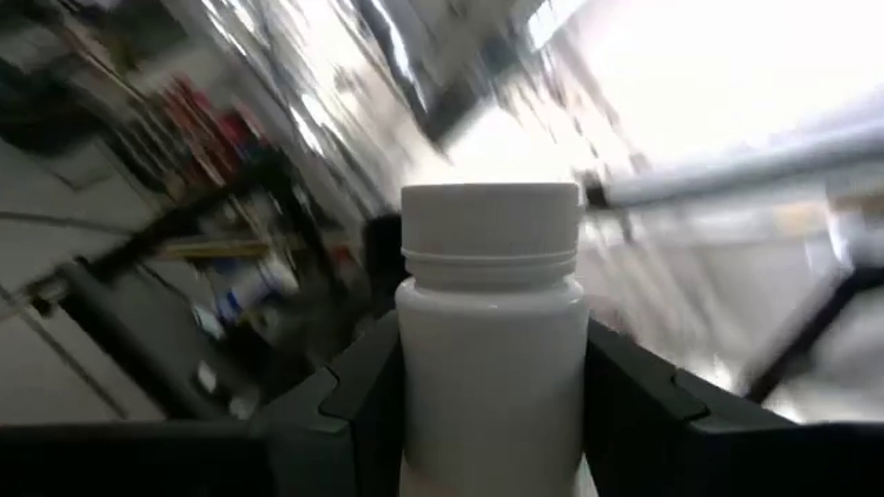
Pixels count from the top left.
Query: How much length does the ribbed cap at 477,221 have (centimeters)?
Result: Around 3.2 cm.
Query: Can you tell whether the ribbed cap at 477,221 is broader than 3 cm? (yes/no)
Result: No.
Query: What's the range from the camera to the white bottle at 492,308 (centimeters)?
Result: Around 7.6 cm.
